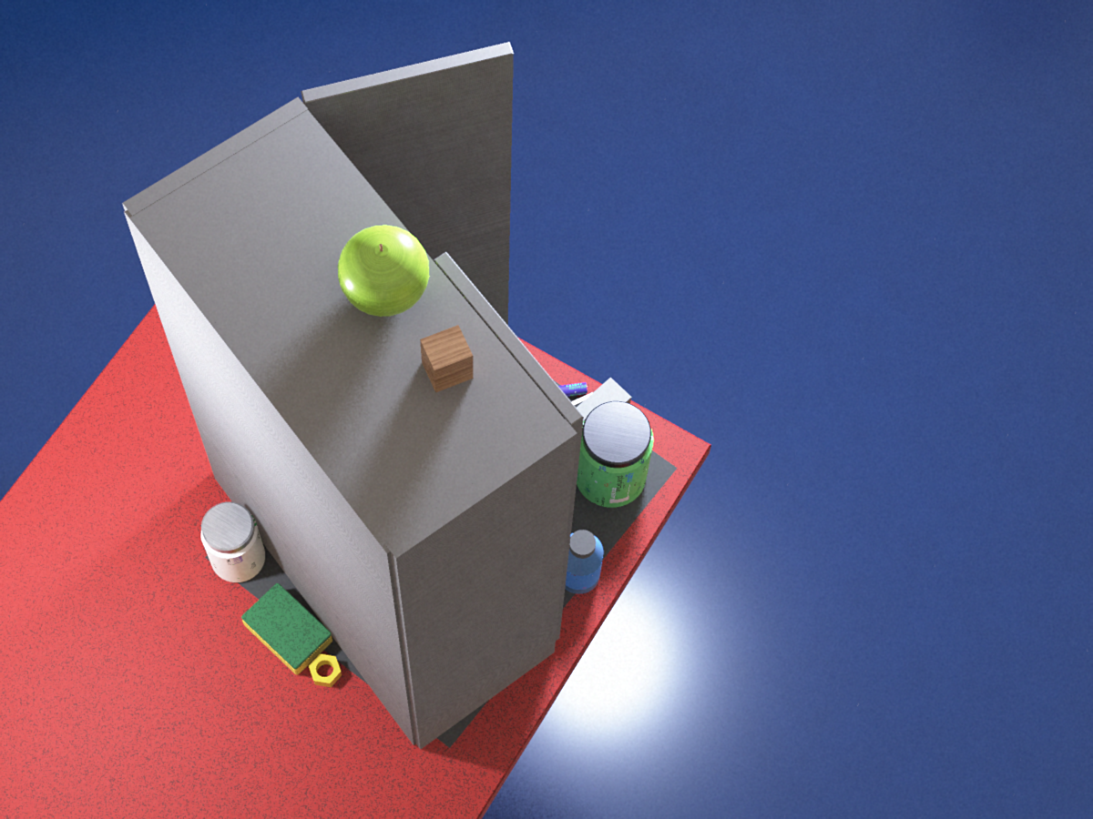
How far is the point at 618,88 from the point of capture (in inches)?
138.70

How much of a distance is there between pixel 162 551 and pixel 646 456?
0.58 m

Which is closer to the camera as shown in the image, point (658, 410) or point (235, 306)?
point (235, 306)

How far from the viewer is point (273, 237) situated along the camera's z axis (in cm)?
174.8

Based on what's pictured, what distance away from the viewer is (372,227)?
5.524ft

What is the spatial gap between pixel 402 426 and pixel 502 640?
0.46 m

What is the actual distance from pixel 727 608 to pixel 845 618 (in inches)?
7.50

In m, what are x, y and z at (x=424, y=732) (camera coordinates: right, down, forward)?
(-0.135, 0.358, 2.159)

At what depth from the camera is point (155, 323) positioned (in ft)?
7.94

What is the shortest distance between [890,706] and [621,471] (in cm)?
102.9

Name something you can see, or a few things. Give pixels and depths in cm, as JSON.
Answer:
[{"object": "bottle", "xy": [583, 562], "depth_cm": 221.4}]

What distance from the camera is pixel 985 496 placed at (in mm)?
3216

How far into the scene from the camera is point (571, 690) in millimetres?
3062

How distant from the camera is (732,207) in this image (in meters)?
3.43

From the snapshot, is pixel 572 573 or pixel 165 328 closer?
pixel 165 328

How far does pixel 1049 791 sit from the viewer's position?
3016mm

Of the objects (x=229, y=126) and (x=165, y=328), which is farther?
(x=229, y=126)

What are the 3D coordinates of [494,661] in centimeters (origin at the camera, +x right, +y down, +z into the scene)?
(-5.7, 27.3, 211.0)
